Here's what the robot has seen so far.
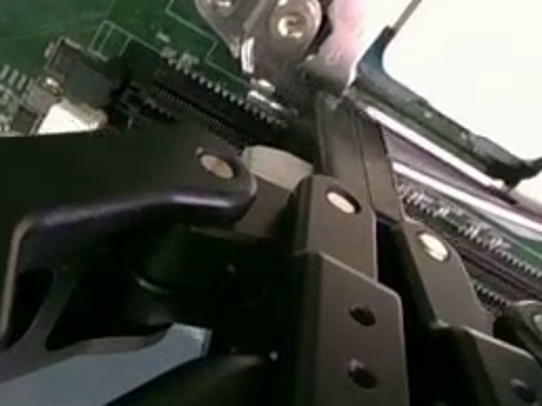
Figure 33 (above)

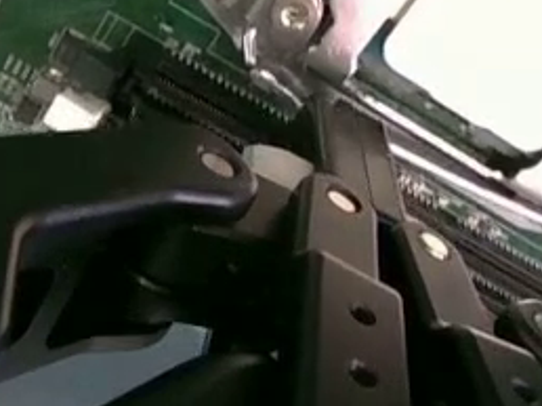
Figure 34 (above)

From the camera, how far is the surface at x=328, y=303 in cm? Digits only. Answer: 8.9
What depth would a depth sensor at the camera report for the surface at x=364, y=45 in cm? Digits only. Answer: 14.8
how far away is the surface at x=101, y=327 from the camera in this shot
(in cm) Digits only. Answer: 10.9
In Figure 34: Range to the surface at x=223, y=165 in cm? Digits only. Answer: 11.2
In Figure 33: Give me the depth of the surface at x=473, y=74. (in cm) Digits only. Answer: 14.7
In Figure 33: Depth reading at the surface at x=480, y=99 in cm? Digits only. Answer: 15.0
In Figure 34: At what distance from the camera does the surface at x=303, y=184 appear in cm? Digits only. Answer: 12.1
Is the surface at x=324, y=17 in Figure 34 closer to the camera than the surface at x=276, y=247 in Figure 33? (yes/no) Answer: no
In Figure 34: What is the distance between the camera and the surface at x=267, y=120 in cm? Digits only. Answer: 16.4
